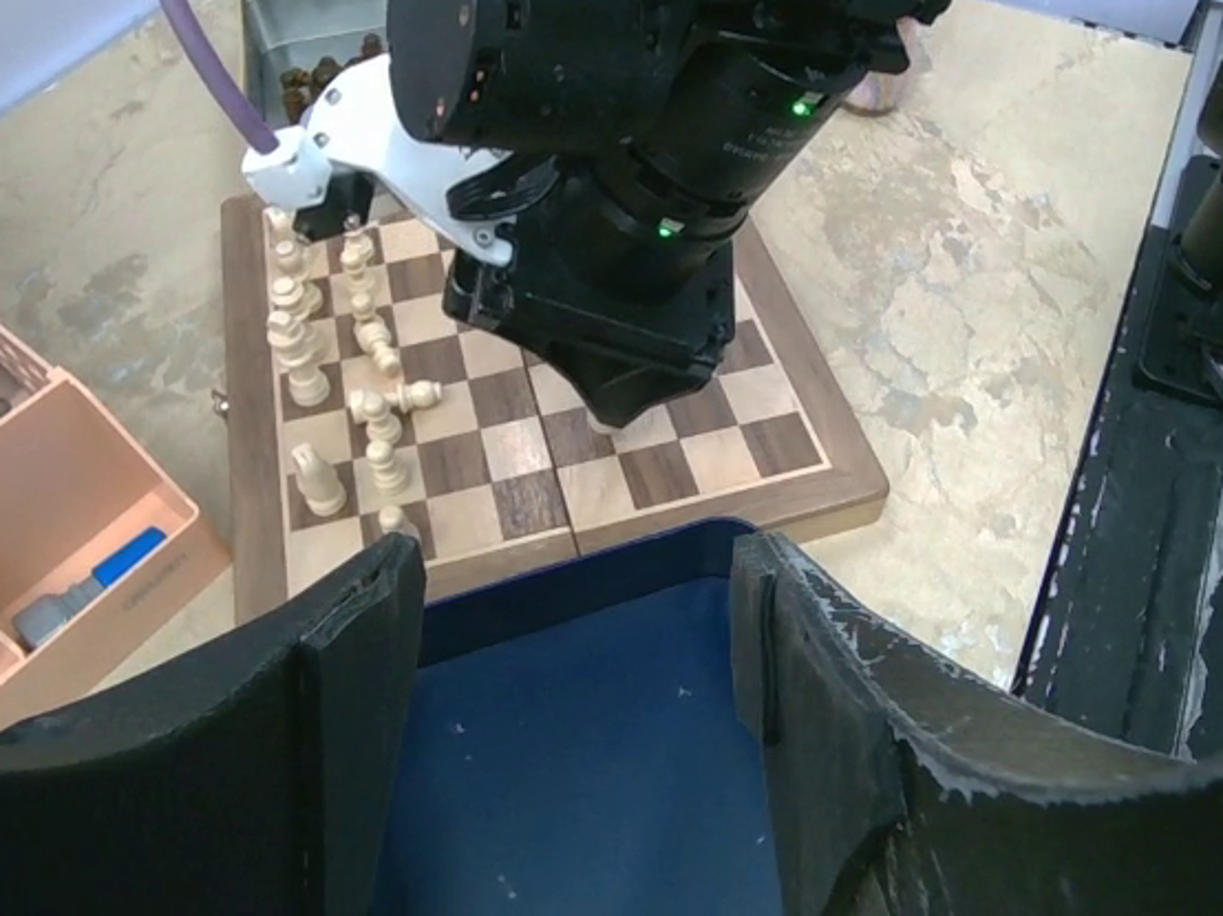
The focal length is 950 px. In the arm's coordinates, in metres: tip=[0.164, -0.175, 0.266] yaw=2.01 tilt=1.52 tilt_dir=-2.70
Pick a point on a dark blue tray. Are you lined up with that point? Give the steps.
Dark blue tray: pixel (581, 800)
Going straight down, the gripper lands at: (632, 901)
Gap right in the image ≈ -0.021 m
Gap up in the image ≈ 0.035 m
Image right, in the arm's axes = (cos(yaw), sin(yaw)) = (cos(2.01), sin(2.01)) = (-0.425, 0.905)
Image up, in the arm's axes = (-sin(yaw), cos(yaw)) = (-0.905, -0.425)
Move = gap right · image right + gap up · image up = -0.021 · (-0.425, 0.905) + 0.035 · (-0.905, -0.425) = (-0.023, -0.034) m
Goal = tip + move = (0.164, -0.175) + (-0.023, -0.034) = (0.141, -0.209) m
Distance to move = √((-0.023)² + (-0.034)²) = 0.041 m
Lined up (within 0.02 m)? 0.041 ≥ 0.02, so no
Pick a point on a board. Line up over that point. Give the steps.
Board: pixel (537, 491)
Going straight down, the gripper lands at: (632, 901)
Gap right in the image ≈ -0.043 m
Gap up in the image ≈ 0.160 m
Image right, in the arm's axes = (cos(yaw), sin(yaw)) = (cos(2.01), sin(2.01)) = (-0.425, 0.905)
Image up, in the arm's axes = (-sin(yaw), cos(yaw)) = (-0.905, -0.425)
Move = gap right · image right + gap up · image up = -0.043 · (-0.425, 0.905) + 0.160 · (-0.905, -0.425) = (-0.127, -0.107) m
Goal = tip + move = (0.164, -0.175) + (-0.127, -0.107) = (0.037, -0.282) m
Distance to move = √((-0.127)² + (-0.107)²) = 0.166 m
Lined up already (within 0.02 m)? 0.166 ≥ 0.02, so no
